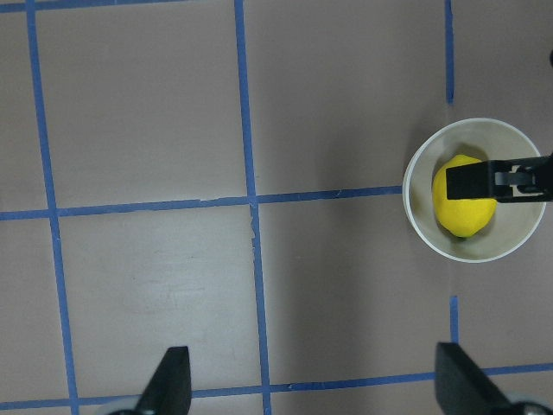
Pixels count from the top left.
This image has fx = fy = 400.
the lemon horizontal offset from tool tip (inches; use signs: + is right) = 7.5
the lemon camera distance (inches) = 17.2
